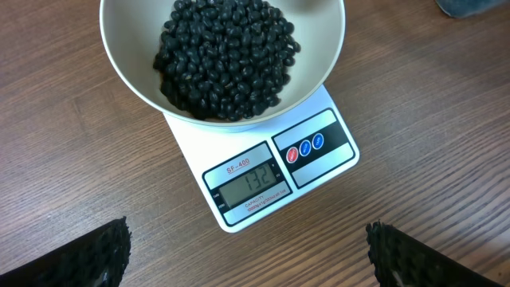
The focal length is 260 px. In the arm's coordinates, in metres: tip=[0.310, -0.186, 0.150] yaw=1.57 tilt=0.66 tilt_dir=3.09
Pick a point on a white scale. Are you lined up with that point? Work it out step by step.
White scale: pixel (259, 166)
Spot straight below the gripper: (248, 213)
Offset right in the image ≈ 0.010 m
Offset up in the image ≈ 0.043 m
Image right, in the arm's axes = (cos(yaw), sin(yaw)) = (cos(1.57), sin(1.57)) = (0.001, 1.000)
Image up, in the arm's axes = (-sin(yaw), cos(yaw)) = (-1.000, 0.001)
Move = offset right × image right + offset up × image up = 0.010 × (0.001, 1.000) + 0.043 × (-1.000, 0.001) = (-0.043, 0.010) m
Target = tip + move = (0.310, -0.186) + (-0.043, 0.010) = (0.267, -0.176) m
Distance to move = √((-0.043)² + 0.010²) = 0.044 m
Lined up (within 0.02 m)? 0.044 ≥ 0.02, so no
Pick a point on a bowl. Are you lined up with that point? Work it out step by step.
Bowl: pixel (131, 18)
Spot straight below the gripper: (248, 213)
Offset right in the image ≈ -0.094 m
Offset up in the image ≈ 0.151 m
Image right, in the arm's axes = (cos(yaw), sin(yaw)) = (cos(1.57), sin(1.57)) = (0.001, 1.000)
Image up, in the arm's axes = (-sin(yaw), cos(yaw)) = (-1.000, 0.001)
Move = offset right × image right + offset up × image up = -0.094 × (0.001, 1.000) + 0.151 × (-1.000, 0.001) = (-0.151, -0.094) m
Target = tip + move = (0.310, -0.186) + (-0.151, -0.094) = (0.159, -0.280) m
Distance to move = √((-0.151)² + (-0.094)²) = 0.178 m
Lined up (within 0.02 m)? 0.178 ≥ 0.02, so no
